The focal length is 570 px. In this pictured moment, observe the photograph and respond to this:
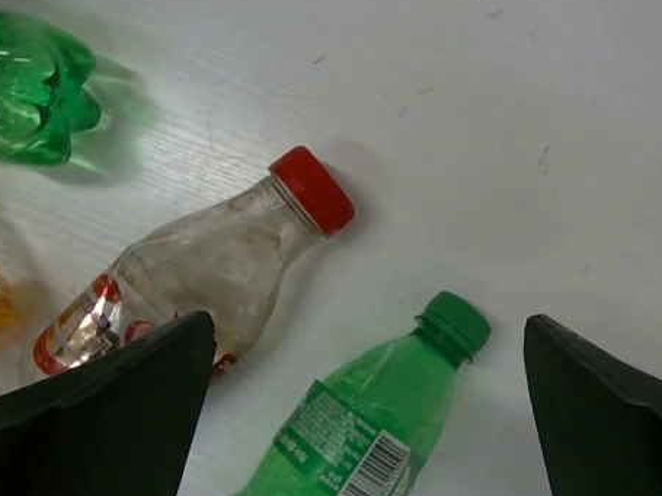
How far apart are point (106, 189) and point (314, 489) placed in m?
0.17

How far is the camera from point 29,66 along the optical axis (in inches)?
9.47

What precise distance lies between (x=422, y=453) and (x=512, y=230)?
10.8 cm

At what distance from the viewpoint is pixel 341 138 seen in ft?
0.89

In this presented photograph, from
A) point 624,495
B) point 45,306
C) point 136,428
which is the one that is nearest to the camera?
point 624,495

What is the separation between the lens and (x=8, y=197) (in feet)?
0.94

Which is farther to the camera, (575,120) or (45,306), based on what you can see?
(45,306)

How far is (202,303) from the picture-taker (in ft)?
0.80

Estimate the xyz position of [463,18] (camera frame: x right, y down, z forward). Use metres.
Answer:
(0.063, -0.109, 0.265)

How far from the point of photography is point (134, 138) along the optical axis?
0.921ft

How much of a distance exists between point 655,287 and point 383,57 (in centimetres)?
16.8

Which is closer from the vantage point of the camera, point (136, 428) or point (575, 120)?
point (136, 428)

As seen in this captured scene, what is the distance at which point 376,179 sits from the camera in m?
0.27

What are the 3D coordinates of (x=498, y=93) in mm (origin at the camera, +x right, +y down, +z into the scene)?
(79, -73, 263)

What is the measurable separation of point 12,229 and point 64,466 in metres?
0.23

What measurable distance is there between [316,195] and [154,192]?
87mm

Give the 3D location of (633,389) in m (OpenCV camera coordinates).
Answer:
(0.049, 0.023, 0.088)

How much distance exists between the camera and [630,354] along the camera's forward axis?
254 millimetres

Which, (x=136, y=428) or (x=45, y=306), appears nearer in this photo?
(x=136, y=428)

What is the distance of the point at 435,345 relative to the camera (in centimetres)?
23.9

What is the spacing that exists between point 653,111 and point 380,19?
0.14m

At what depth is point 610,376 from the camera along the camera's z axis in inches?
3.72

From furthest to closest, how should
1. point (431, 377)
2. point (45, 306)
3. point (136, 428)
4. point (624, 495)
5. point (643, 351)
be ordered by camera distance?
point (45, 306) → point (643, 351) → point (431, 377) → point (136, 428) → point (624, 495)
